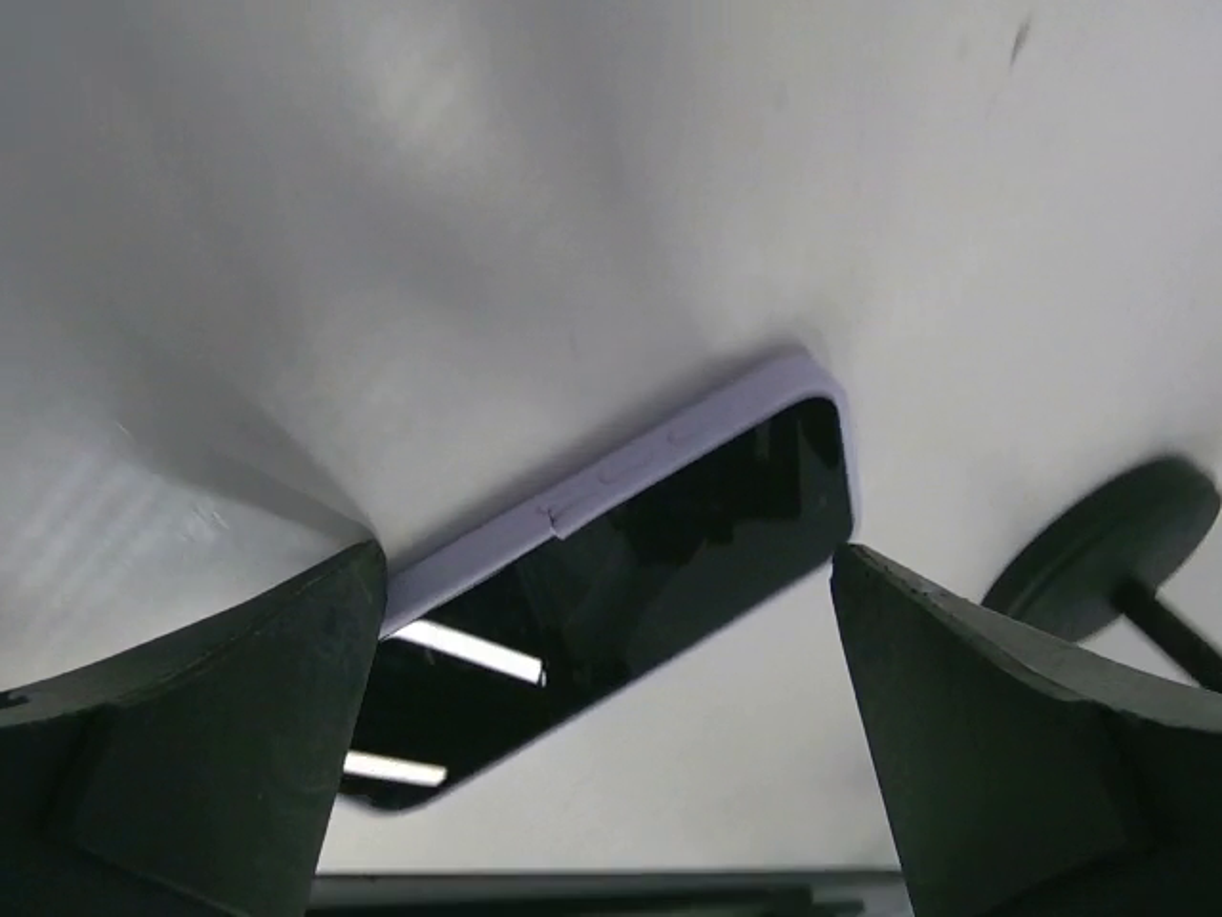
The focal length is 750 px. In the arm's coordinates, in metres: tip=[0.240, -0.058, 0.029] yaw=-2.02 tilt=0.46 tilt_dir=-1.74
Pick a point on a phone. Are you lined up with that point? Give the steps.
Phone: at (537, 616)
Going straight down, the gripper lands at: (588, 524)
Error right in the image: about -0.013 m
Error up in the image: about -0.025 m
Image right, in the arm's axes = (cos(yaw), sin(yaw)) = (cos(-2.02), sin(-2.02)) = (-0.434, -0.901)
Image up, in the arm's axes = (-sin(yaw), cos(yaw)) = (0.901, -0.434)
Move = error right * image right + error up * image up = -0.013 * (-0.434, -0.901) + (-0.025) * (0.901, -0.434) = (-0.017, 0.023) m
Target = tip + move = (0.240, -0.058) + (-0.017, 0.023) = (0.223, -0.035) m
Distance to move = sqrt((-0.017)^2 + 0.023^2) = 0.029 m
Lined up (within 0.02 m)? 0.029 >= 0.02, so no
